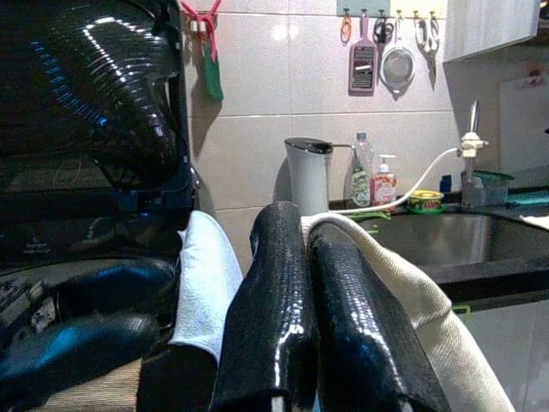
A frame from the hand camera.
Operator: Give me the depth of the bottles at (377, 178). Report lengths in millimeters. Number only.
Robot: 1009
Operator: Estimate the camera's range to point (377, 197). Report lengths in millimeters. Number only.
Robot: 1007
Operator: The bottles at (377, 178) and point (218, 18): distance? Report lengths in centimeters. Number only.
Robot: 63.8
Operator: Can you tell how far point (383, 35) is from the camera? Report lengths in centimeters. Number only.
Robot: 105.9
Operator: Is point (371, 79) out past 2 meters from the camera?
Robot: No
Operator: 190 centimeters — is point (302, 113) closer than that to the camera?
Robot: Yes
